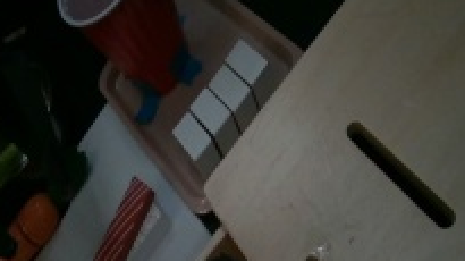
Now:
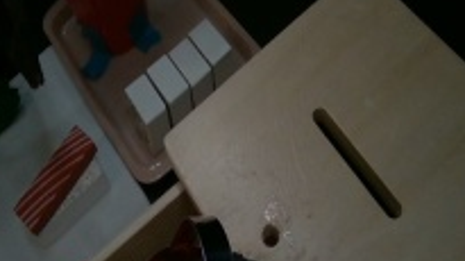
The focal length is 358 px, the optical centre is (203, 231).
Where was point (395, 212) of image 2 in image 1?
[448, 220]
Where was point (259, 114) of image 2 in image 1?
[291, 143]
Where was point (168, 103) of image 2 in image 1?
[213, 134]
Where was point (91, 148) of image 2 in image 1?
[149, 195]
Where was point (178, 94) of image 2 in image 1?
[221, 123]
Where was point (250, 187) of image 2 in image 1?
[288, 220]
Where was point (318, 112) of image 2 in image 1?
[353, 126]
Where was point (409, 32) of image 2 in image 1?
[450, 9]
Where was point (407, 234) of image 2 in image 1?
[463, 243]
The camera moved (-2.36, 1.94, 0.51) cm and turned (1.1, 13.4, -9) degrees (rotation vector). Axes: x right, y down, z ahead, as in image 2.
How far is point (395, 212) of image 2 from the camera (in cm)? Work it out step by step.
In image 1: (448, 220)
Lens distortion: small
Corrected for the turn = (448, 220) rotated by (-1.1, -13.4, 9) degrees = (339, 256)
Parallax in x = 339 - 395 = -56 px
Pixels from centre = 339 - 203 = 136 px
Depth = (focal length * move right - pixels from centre * move ahead) / parallax = (358 * (-2.36) - 136 * 0.51) / (-56) = (-844.88 - 69.36) / (-56) = -914.24 / (-56) = 16.3 cm
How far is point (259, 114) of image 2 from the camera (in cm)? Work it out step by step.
In image 1: (291, 143)
Lens distortion: small, but non-square pixels can throw off triangulation
Depth by eye ~ 18.9 cm
